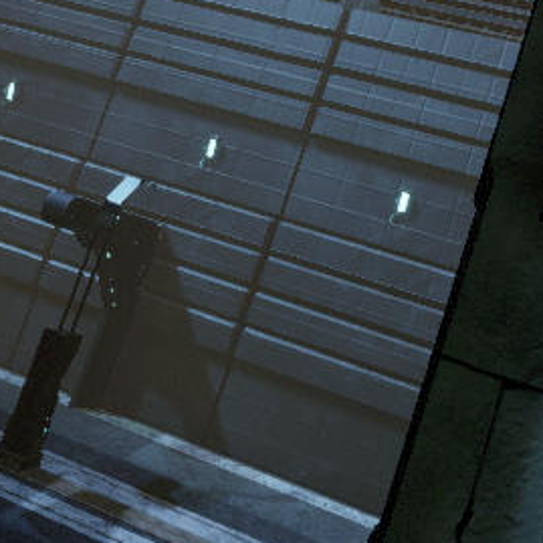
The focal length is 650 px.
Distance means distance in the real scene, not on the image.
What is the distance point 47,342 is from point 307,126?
26.3 ft

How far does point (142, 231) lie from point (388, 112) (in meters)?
6.88

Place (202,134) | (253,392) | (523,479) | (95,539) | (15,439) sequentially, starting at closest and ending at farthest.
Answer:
(523,479) → (95,539) → (15,439) → (253,392) → (202,134)

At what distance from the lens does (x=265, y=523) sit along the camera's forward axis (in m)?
13.3

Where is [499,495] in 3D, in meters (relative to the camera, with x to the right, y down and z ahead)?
(0.95, 0.92, 2.58)

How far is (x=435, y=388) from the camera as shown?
282 cm

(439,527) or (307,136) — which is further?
(307,136)

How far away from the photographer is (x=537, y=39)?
274 centimetres

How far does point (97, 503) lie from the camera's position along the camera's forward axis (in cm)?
1241

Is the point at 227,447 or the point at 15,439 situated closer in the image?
the point at 15,439

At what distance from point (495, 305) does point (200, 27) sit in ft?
56.6

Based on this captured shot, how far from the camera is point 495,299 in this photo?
2.66 metres

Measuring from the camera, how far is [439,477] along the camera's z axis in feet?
8.83

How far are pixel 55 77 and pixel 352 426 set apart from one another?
1305cm

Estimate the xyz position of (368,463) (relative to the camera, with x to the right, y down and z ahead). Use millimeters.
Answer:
(2402, 4509, 15488)

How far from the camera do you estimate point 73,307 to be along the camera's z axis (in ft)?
62.1

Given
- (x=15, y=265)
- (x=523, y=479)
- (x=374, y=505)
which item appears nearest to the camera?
(x=523, y=479)

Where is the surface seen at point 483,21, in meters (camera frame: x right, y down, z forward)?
(5.51, -6.54, 15.69)

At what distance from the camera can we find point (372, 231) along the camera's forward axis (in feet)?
52.5

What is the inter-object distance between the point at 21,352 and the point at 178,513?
8482mm

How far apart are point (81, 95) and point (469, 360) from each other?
1879cm

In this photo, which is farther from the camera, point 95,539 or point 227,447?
point 227,447

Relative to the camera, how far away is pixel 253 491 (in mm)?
14913
